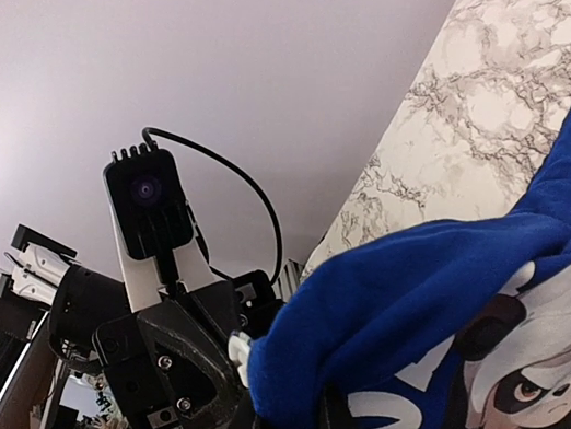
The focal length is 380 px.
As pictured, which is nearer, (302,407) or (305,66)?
(302,407)

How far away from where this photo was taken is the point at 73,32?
0.49 m

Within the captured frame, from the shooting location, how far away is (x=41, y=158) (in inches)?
22.26

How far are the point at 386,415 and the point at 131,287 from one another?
5.79 inches

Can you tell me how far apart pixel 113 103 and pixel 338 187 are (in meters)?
0.41

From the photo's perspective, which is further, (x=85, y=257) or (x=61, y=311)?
(x=85, y=257)

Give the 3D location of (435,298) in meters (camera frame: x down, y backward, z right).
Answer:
(0.022, -0.092, 0.039)

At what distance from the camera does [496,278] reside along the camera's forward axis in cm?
9.5

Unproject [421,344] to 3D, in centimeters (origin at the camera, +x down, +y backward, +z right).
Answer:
(3.4, -9.1, 3.6)

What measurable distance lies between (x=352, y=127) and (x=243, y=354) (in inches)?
21.96

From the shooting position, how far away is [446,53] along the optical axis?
1.461 ft

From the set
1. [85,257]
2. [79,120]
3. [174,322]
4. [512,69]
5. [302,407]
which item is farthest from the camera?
[85,257]

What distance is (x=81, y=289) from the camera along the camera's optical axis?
22.7 centimetres

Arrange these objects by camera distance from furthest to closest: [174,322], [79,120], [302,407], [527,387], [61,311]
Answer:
1. [79,120]
2. [61,311]
3. [174,322]
4. [527,387]
5. [302,407]

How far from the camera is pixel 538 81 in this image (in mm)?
275

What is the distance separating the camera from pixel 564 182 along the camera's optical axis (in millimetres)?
220

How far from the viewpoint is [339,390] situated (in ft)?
0.28

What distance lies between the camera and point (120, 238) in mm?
179

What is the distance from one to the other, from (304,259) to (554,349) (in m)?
0.60

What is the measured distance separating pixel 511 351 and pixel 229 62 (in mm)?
551

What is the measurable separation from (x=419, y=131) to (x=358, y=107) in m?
0.18

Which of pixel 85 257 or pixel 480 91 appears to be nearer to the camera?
pixel 480 91

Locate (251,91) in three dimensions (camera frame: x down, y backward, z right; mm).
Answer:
(-194, -573, -54)
